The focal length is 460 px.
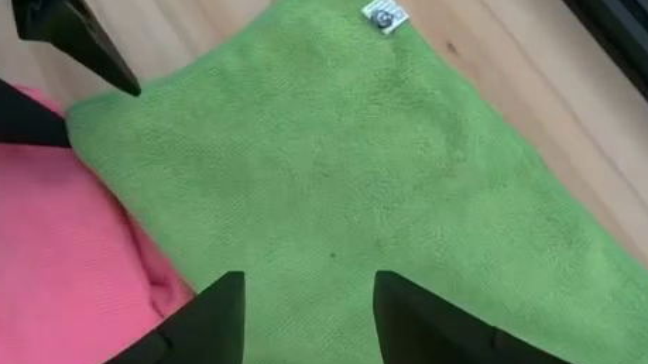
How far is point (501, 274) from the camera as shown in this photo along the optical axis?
242mm

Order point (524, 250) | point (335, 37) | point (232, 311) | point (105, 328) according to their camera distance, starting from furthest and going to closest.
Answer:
point (335, 37), point (524, 250), point (105, 328), point (232, 311)

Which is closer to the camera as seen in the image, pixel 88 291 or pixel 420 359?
pixel 420 359

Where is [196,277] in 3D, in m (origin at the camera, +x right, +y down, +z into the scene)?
(-0.070, 0.052, 0.242)

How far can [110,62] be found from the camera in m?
0.194

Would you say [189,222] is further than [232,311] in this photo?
Yes

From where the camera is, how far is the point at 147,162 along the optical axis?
10.04 inches

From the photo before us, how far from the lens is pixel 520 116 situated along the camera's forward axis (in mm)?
260

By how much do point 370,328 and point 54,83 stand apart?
0.769ft

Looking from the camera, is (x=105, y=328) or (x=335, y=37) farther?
(x=335, y=37)

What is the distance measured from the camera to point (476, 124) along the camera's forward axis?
259 millimetres

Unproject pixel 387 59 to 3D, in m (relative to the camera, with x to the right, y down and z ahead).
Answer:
(0.035, -0.068, 0.267)

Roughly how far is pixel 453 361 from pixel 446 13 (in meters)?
0.240

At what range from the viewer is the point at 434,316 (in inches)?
3.20

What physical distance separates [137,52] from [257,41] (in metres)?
0.073

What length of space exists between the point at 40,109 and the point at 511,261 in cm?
25.1

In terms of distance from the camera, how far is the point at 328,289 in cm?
24.0

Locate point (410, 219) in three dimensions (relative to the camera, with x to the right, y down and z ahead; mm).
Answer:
(45, 20, 248)

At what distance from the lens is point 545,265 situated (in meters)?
0.243

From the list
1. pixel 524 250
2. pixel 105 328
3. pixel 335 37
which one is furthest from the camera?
pixel 335 37

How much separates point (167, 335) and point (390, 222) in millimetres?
189

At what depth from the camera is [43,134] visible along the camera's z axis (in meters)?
0.211

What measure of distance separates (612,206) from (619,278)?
0.036 metres
